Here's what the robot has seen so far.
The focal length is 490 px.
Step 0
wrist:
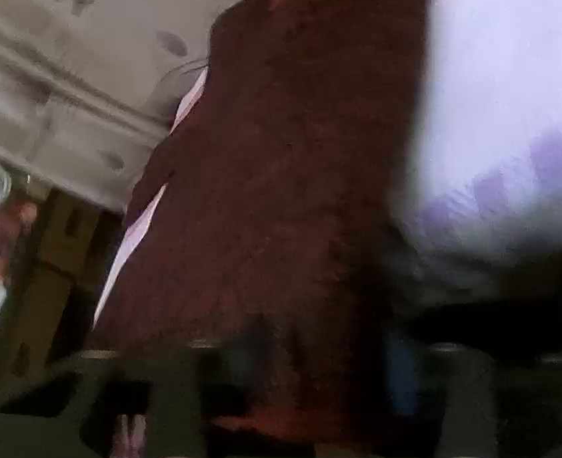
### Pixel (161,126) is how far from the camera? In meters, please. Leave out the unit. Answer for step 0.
1.11

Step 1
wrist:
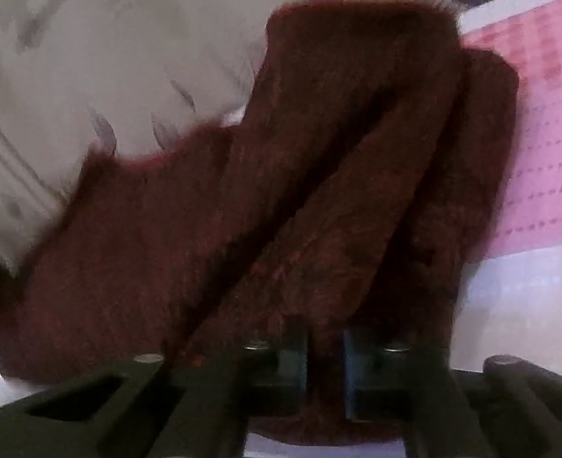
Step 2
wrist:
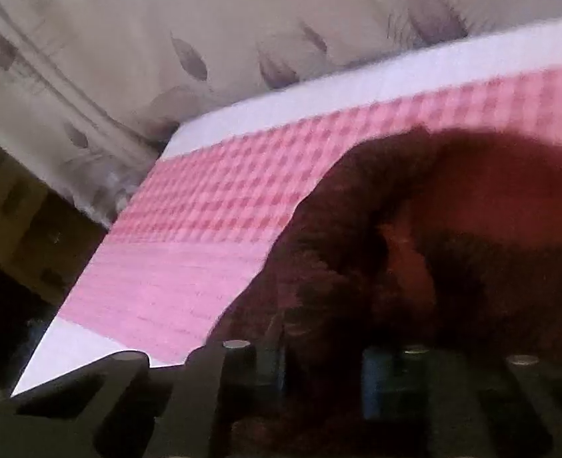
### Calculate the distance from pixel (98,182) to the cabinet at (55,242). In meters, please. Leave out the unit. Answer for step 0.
0.22

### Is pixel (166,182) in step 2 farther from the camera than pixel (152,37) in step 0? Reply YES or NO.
NO

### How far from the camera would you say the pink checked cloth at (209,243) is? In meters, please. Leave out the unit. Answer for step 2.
0.51

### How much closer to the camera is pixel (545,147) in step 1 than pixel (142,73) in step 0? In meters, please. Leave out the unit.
0.79

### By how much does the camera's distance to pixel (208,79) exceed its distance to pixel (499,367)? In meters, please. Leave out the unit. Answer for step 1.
0.57

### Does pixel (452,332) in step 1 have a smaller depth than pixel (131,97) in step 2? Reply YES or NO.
YES

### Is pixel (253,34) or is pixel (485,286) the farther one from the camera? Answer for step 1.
pixel (253,34)

